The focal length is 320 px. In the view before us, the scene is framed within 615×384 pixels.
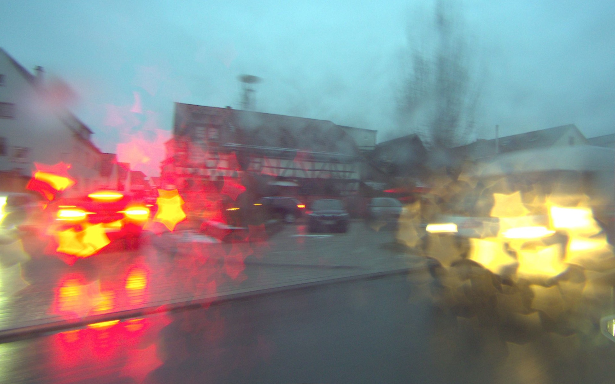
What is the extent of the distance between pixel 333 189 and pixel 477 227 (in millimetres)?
21712

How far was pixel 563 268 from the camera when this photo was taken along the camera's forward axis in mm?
4765

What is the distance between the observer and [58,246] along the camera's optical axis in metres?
7.33

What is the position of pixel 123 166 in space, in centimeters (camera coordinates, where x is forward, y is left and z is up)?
(821, 486, 70)

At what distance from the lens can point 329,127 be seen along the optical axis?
1427 inches

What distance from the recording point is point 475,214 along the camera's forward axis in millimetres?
5576

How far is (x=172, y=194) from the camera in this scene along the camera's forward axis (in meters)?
25.0

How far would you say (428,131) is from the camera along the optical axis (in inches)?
386

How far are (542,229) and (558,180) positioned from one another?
51.1 inches

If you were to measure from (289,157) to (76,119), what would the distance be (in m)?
22.8

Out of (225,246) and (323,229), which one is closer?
(225,246)

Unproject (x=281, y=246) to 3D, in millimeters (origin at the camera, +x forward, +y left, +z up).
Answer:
(8656, 790, -1369)

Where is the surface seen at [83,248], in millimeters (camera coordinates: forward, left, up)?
(7683, 5515, -1259)

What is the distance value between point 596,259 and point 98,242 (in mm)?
10082

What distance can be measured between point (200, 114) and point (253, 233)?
4.85m

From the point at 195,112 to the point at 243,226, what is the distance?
476 centimetres

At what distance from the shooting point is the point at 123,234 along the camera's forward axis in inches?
318

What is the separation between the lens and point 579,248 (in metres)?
4.89

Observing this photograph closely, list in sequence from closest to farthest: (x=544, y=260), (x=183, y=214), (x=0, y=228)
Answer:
(x=544, y=260), (x=0, y=228), (x=183, y=214)

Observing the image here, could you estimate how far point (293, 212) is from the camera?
20.2 m

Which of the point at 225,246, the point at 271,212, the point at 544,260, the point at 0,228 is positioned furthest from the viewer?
the point at 271,212

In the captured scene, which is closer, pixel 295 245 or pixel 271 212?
pixel 295 245

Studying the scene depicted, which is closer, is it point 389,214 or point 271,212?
point 389,214
